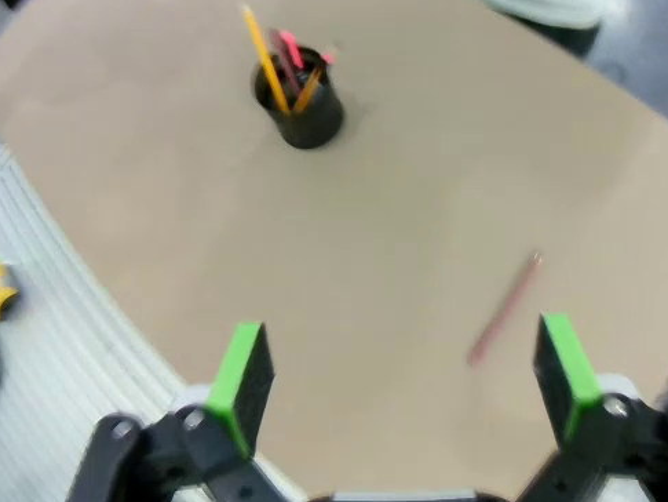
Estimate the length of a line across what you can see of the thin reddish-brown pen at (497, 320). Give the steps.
True span ≈ 13.9 cm
Edges: (469, 364), (540, 254)
Apparent span = √((540 - 469)² + (364 - 254)²) = 131 px
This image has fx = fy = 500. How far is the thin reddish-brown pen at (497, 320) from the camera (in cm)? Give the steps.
Distance = focal length × true span / apparent span = 500 × 13.9 / 131 = 53.1 cm
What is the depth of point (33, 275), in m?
0.712
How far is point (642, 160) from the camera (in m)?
0.543
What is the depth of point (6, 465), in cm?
60.4
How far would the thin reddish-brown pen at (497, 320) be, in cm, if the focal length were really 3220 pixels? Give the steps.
Distance = focal length × true span / apparent span = 3220 × 13.9 / 131 = 341.7 cm
